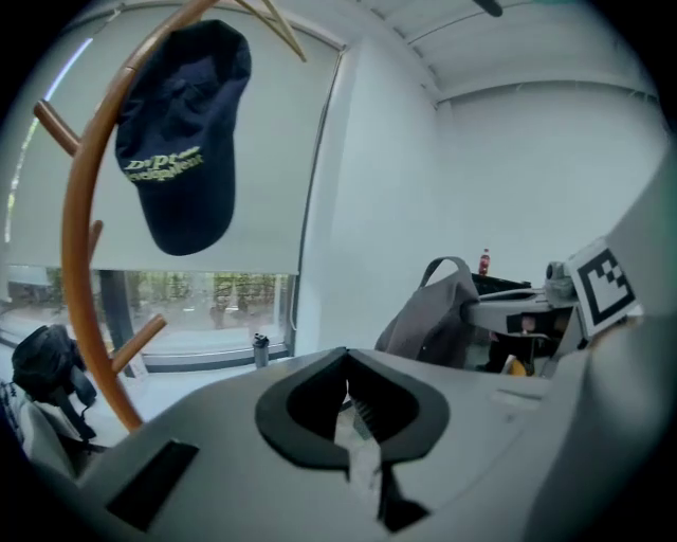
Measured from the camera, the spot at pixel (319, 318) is 64.7 centimeters away.
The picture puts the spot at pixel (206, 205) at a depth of 13.2 centimeters.
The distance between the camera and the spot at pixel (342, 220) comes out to 62.0 centimeters.
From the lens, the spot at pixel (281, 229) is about 69.0 centimeters away.
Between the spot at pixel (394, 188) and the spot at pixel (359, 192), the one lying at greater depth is the spot at pixel (394, 188).
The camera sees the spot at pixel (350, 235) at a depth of 65.6 centimeters.
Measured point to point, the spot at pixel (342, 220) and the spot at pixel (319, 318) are 40.9 centimeters apart.
